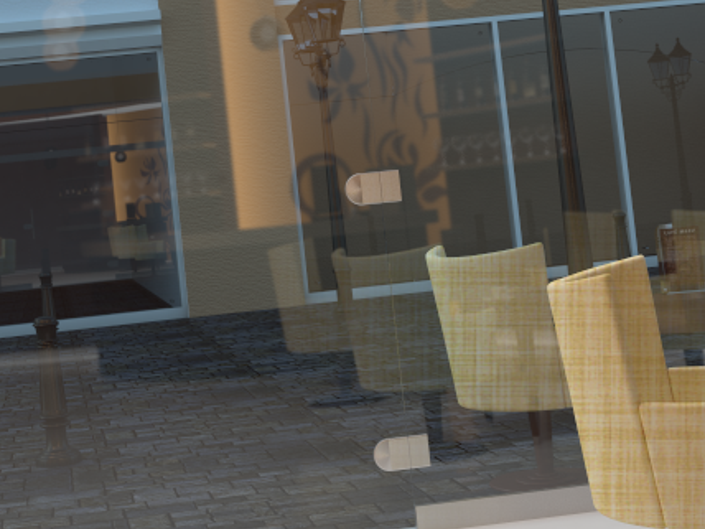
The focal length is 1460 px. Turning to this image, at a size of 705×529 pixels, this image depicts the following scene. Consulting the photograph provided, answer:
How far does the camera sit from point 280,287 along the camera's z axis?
552 centimetres

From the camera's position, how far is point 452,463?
568 cm

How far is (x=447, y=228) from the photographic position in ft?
18.5

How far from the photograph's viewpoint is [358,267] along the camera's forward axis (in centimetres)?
558

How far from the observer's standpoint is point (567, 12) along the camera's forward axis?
18.8 ft

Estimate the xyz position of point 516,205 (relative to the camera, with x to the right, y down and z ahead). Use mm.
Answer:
(623, -232, 5703)

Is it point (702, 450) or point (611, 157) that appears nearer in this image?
point (702, 450)

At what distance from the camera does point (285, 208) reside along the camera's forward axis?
18.1 feet

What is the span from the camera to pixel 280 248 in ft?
18.1

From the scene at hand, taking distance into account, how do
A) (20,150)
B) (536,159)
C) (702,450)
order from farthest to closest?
(536,159), (20,150), (702,450)

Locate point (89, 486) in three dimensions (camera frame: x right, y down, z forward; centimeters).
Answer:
(-97, 82, 540)

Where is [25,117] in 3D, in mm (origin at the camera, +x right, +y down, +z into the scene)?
(-1207, -538, 5303)

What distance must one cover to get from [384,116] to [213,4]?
0.78 meters

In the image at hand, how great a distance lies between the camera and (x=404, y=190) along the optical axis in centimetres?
561

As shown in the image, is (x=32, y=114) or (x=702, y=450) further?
(x=32, y=114)

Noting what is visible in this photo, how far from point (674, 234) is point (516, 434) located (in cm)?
99

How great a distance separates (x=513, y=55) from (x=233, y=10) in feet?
3.60

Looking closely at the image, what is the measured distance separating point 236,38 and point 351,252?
92 cm

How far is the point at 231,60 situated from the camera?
5.46m

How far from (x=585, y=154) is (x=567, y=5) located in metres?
0.58

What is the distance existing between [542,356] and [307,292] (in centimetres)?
94

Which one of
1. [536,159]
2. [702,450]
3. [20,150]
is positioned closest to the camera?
[702,450]

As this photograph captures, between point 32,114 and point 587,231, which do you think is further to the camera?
point 587,231
